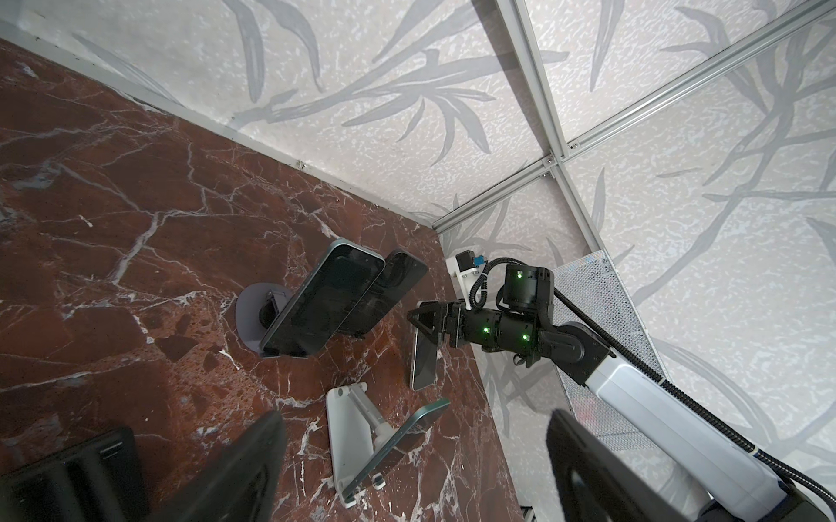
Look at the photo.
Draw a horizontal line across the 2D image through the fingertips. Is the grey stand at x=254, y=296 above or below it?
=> above
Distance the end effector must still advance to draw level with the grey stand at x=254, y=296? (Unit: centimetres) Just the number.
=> 23.9
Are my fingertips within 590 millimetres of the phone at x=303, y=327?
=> yes
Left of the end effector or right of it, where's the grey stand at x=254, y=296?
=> left
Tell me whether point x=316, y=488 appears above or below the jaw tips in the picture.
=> below
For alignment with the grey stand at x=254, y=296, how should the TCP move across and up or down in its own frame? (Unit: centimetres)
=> left by 19.2, down by 10.8
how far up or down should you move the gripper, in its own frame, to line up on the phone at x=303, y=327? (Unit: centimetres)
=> down by 11.4
